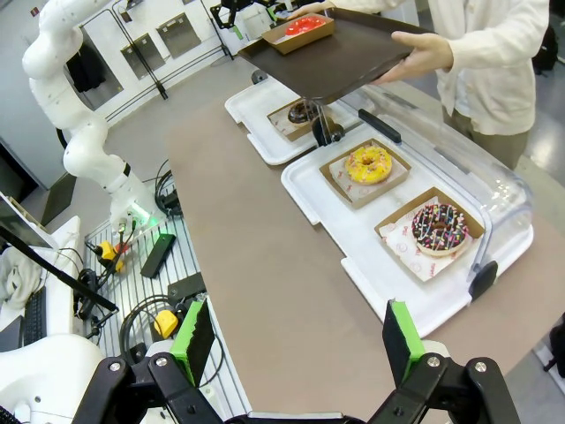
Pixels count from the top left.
Quick sanity check: the chocolate donut at pixel (300, 111) more than 41 cm out from the camera?
Yes.
Please report the distance between the lens and point (79, 230). Answer in cm. Just the number.
110.1
Depth reading at point (188, 37), in cm? Just the number.
360.5
Can you tell if point (337, 370) is more than 30 cm away from the camera?
Yes.
Which one's nearer, point (491, 405) or point (92, 148)?
point (491, 405)
Please compare point (344, 402) and point (129, 102) and say which is nearer to the camera.
point (344, 402)
